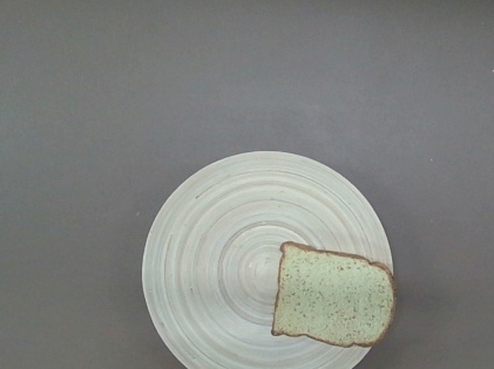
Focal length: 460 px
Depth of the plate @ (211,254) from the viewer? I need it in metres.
Roughly 0.561 m from the viewpoint.
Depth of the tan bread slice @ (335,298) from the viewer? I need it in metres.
Roughly 0.538 m from the viewpoint.
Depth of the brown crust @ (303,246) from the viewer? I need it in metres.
Roughly 0.548 m from the viewpoint.
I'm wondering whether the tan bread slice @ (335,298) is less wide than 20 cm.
Yes
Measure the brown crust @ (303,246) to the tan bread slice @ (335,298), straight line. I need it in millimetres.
Approximately 72 mm.
